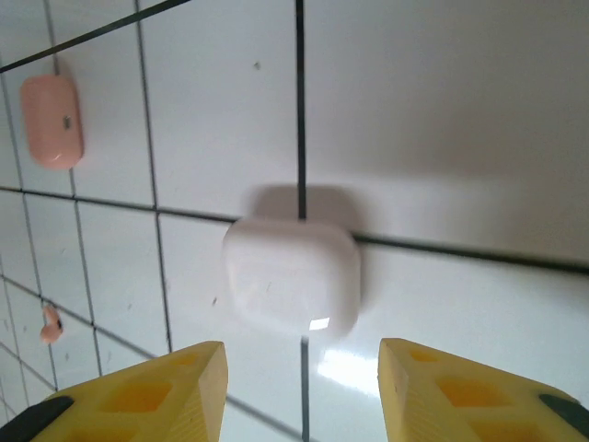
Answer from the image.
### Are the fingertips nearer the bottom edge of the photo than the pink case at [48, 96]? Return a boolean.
True.

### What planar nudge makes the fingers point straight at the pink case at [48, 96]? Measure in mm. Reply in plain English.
To line the gripper up with the pink case at [48, 96], it should move 154 mm left and 44 mm up.

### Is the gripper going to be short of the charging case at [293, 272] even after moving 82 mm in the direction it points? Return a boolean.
false

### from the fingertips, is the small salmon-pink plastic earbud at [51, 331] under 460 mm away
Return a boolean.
true

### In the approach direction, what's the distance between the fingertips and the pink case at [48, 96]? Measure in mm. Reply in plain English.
Along the gripper's pointing direction, the pink case at [48, 96] lies ahead of the fingertips by 165 mm.

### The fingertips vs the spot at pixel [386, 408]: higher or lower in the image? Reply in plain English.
The fingertips are higher in the image.

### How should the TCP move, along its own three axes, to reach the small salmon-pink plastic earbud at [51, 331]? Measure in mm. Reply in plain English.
The TCP reaches the small salmon-pink plastic earbud at [51, 331] after a tool-frame translation of 217 mm left, 153 mm down and 174 mm forward.

